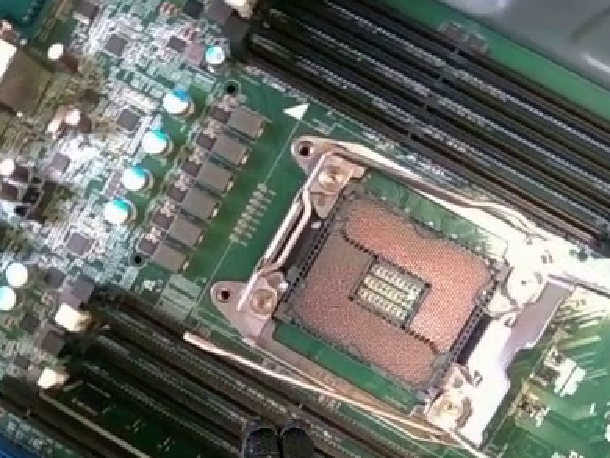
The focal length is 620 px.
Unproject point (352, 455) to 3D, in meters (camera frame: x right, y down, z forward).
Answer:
(0.016, 0.075, 0.202)

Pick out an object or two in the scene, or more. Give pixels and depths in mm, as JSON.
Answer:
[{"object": "motherboard", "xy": [202, 188], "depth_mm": 207}, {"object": "processor socket", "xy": [390, 289], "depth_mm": 207}]

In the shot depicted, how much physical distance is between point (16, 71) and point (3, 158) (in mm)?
36

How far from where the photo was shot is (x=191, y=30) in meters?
0.211

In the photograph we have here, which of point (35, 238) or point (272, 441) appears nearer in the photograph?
point (272, 441)

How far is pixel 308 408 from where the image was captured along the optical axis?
0.658 feet

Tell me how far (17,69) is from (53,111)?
24 mm

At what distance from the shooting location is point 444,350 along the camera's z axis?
205 mm

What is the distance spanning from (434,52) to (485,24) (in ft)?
0.063

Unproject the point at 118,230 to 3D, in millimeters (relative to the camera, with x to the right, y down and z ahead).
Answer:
(-65, 0, 208)

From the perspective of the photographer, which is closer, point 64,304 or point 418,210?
point 64,304

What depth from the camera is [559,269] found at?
0.676 feet

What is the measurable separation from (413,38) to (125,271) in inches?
4.82

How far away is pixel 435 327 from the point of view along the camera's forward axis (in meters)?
0.206

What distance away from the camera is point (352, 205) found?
207 millimetres

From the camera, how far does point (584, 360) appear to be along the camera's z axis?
0.207 m

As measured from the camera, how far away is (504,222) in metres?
0.209

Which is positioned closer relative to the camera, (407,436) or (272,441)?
(272,441)
